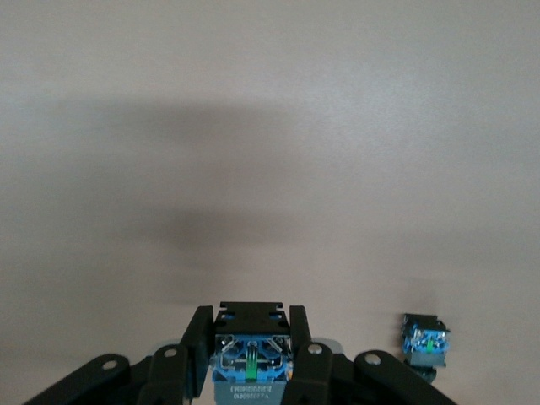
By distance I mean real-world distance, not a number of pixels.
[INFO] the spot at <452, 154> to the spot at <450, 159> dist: 0.4 cm
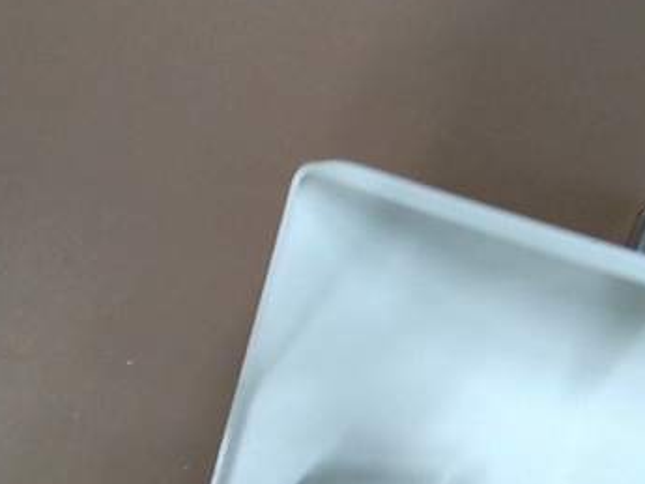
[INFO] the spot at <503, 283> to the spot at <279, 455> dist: 7.6 cm
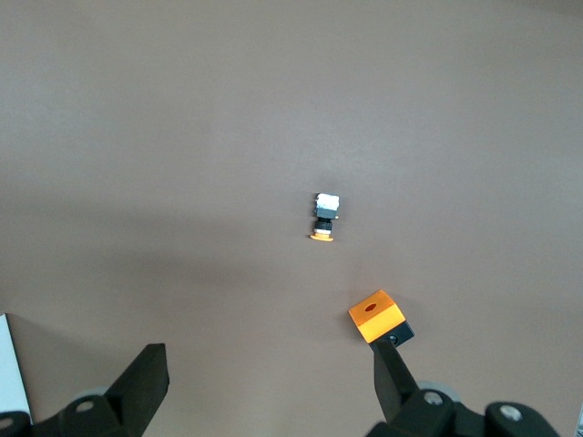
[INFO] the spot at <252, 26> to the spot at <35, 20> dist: 33.6 cm
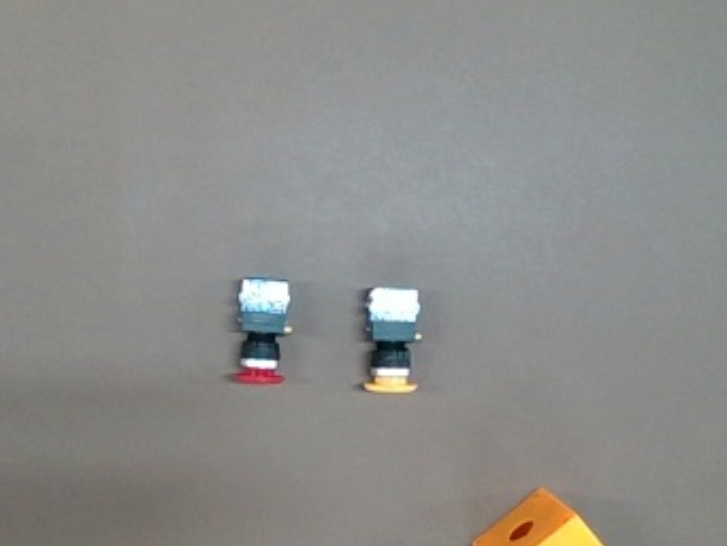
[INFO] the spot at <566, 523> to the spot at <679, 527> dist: 14.2 cm
